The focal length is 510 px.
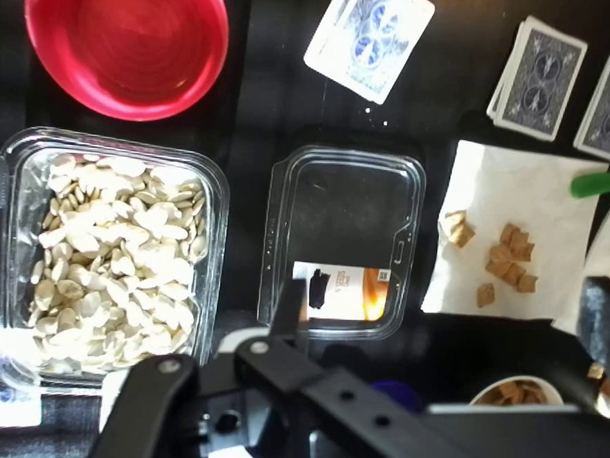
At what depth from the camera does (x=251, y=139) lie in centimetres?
41.7

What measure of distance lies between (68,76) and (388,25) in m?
0.239

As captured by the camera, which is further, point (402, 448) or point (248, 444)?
point (248, 444)

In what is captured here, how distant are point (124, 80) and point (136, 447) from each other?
0.352m

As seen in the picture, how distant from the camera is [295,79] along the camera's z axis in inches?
16.12

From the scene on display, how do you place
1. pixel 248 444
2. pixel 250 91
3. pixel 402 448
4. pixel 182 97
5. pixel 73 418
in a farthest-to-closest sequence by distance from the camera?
pixel 73 418 > pixel 250 91 > pixel 182 97 > pixel 248 444 > pixel 402 448

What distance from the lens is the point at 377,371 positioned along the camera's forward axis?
0.493 metres

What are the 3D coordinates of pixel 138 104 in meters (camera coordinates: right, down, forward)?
(-0.118, -0.089, 0.376)

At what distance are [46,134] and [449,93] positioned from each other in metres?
0.306

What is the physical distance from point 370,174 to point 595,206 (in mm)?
233

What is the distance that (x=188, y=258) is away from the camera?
1.252 feet

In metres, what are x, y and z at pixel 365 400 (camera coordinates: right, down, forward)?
(0.011, 0.030, 0.089)

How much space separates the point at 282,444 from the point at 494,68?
1.334 ft

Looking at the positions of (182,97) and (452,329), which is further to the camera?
(452,329)

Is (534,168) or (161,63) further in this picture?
(534,168)

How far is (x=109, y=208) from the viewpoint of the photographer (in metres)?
0.377

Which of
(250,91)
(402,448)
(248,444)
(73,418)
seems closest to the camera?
(402,448)

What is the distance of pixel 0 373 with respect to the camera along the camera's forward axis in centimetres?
43.4

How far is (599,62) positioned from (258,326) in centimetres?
38.8

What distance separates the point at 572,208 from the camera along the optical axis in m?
0.474

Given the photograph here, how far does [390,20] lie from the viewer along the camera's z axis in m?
0.406

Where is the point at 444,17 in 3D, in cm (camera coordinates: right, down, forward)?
(11.5, -17.4, 41.2)

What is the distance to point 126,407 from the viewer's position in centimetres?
9.7
